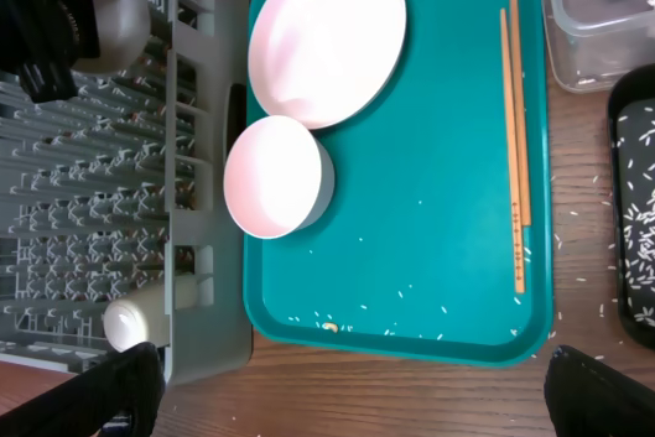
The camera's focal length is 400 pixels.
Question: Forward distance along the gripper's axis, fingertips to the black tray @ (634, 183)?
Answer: That'd be 206 mm.

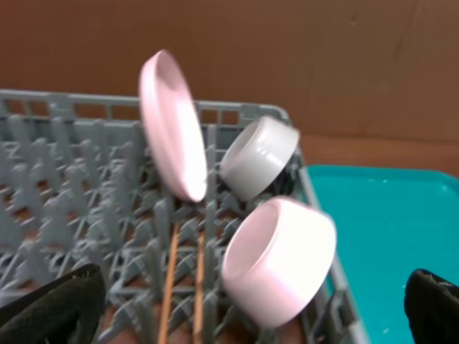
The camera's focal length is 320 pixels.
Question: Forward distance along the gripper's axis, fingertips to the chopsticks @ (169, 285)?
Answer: That'd be 170 mm.

